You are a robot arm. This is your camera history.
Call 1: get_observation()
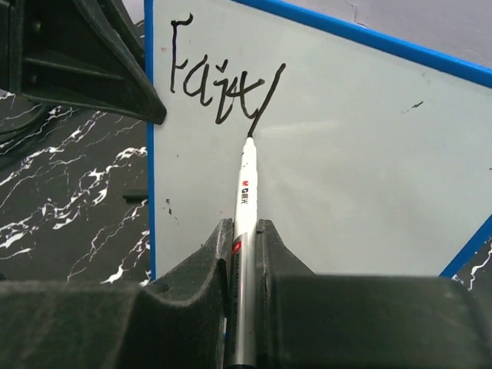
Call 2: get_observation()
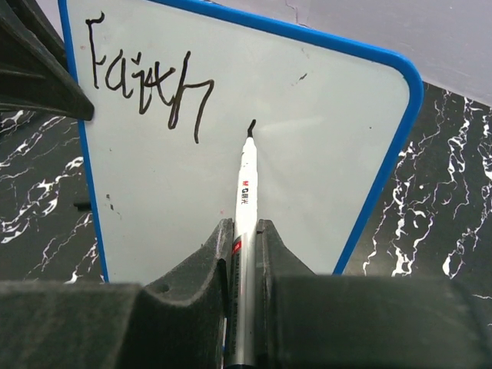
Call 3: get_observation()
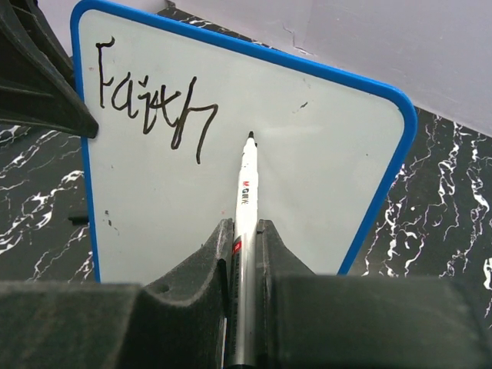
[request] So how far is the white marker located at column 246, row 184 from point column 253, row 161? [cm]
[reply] 2.1 cm
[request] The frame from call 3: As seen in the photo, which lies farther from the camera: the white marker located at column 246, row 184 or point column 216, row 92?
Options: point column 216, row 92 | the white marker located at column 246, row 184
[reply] point column 216, row 92
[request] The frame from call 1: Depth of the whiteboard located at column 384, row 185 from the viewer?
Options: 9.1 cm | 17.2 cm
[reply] 17.2 cm
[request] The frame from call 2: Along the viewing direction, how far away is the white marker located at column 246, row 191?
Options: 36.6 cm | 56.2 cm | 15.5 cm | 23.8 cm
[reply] 15.5 cm
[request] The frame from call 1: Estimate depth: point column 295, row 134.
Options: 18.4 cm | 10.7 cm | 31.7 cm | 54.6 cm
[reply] 18.4 cm
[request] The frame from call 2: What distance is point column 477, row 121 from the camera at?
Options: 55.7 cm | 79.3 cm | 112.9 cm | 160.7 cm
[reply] 55.7 cm
